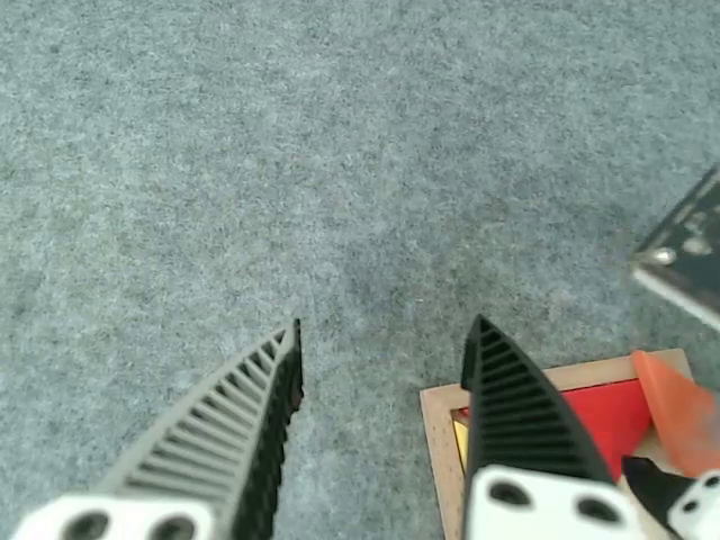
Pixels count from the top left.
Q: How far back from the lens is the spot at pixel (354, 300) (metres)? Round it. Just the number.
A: 0.19
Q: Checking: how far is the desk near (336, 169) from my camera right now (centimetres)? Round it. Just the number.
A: 20
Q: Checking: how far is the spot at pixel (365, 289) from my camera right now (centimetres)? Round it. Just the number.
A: 19
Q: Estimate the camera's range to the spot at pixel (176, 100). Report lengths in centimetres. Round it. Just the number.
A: 19
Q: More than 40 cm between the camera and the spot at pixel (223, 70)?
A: Nope.
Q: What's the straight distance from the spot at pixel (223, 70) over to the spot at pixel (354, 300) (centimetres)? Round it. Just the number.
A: 10
